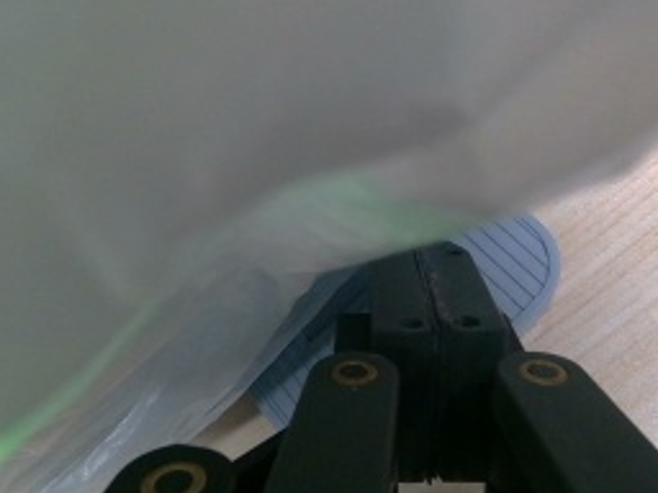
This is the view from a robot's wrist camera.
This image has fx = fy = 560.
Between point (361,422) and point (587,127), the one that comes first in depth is point (361,422).
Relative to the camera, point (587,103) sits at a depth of 12.9 cm.
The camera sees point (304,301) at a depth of 11.6 cm.
